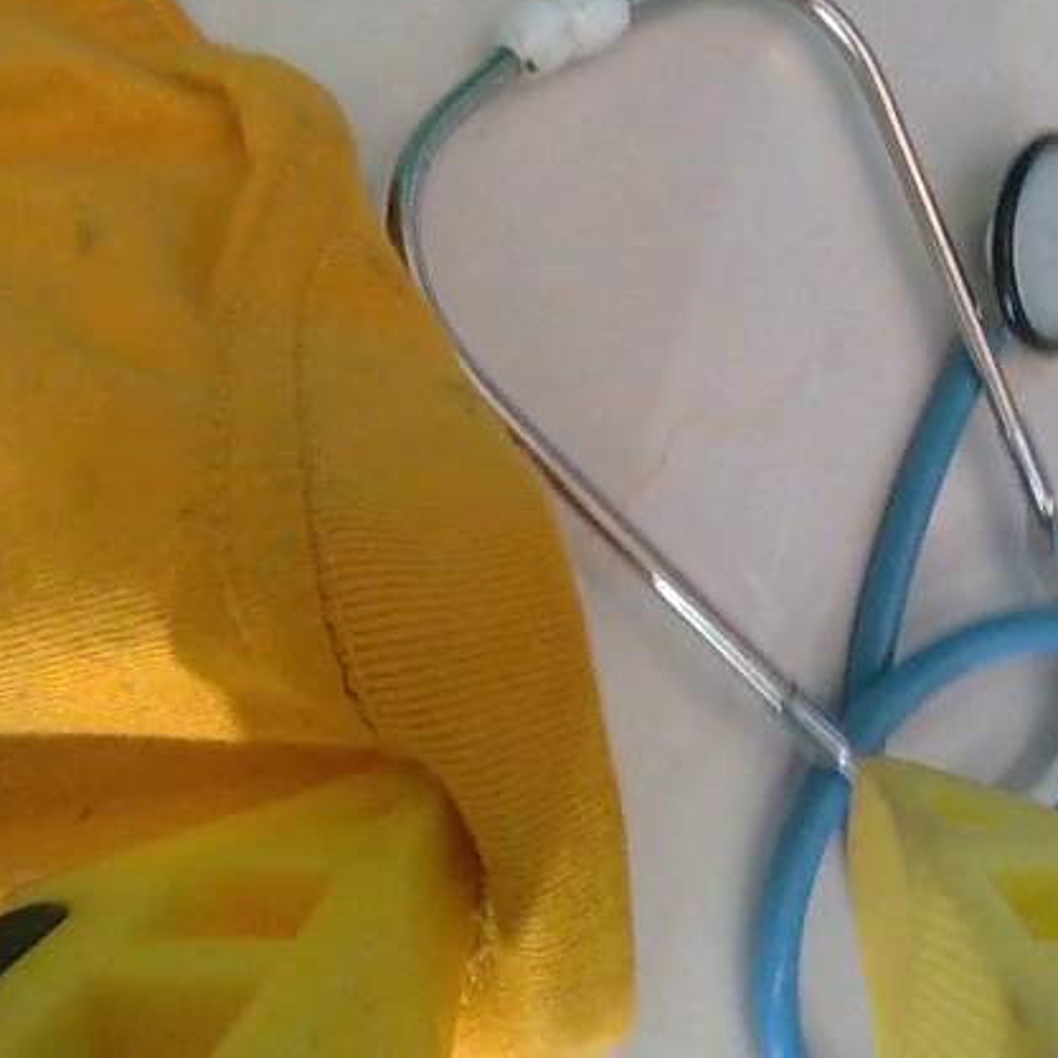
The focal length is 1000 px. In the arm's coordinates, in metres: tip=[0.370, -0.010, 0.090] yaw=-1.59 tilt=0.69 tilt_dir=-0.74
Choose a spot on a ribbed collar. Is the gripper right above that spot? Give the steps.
Ribbed collar: at (460, 678)
Where the gripper would land: (448, 674)
Offset right in the picture ≈ -0.019 m
Offset up in the picture ≈ 0.014 m
Picture right, in the arm's axes = (cos(yaw), sin(yaw)) = (cos(-1.59), sin(-1.59)) = (-0.019, -1.000)
Picture up, in the arm's axes = (-sin(yaw), cos(yaw)) = (1.000, -0.019)
Move = offset right · picture right + offset up · picture up = -0.019 · (-0.019, -1.000) + 0.014 · (1.000, -0.019) = (0.014, 0.019) m
Target = tip + move = (0.370, -0.010) + (0.014, 0.019) = (0.384, 0.009) m
Length of the move = √(0.014² + 0.019²) = 0.024 m
Lined up (within 0.02 m)? 0.024 ≥ 0.02, so no
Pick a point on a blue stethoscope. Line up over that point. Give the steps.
Blue stethoscope: at (891, 577)
Where the gripper would land: (448, 674)
Offset right in the picture ≈ 0.088 m
Offset up in the picture ≈ 0.013 m
Picture right, in the arm's axes = (cos(yaw), sin(yaw)) = (cos(-1.59), sin(-1.59)) = (-0.019, -1.000)
Picture up, in the arm's axes = (-sin(yaw), cos(yaw)) = (1.000, -0.019)
Move = offset right · picture right + offset up · picture up = 0.088 · (-0.019, -1.000) + 0.013 · (1.000, -0.019) = (0.011, -0.088) m
Target = tip + move = (0.370, -0.010) + (0.011, -0.088) = (0.381, -0.098) m
Length of the move = √(0.011² + (-0.088)²) = 0.089 m
Lined up to begin with (within 0.02 m)? 0.089 ≥ 0.02, so no
